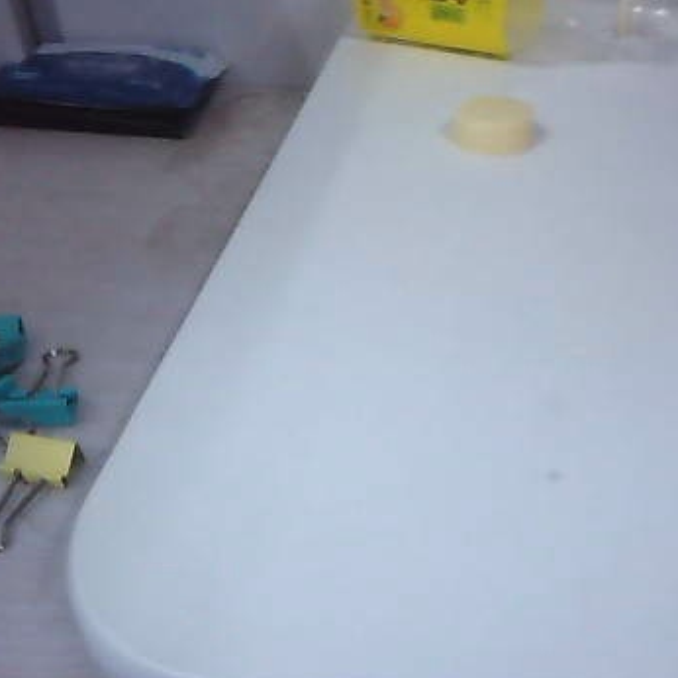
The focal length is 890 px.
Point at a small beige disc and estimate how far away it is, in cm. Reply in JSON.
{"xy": [488, 124], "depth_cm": 36.4}
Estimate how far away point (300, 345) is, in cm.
27.4
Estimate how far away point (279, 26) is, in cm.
55.1
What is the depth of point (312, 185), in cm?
35.4
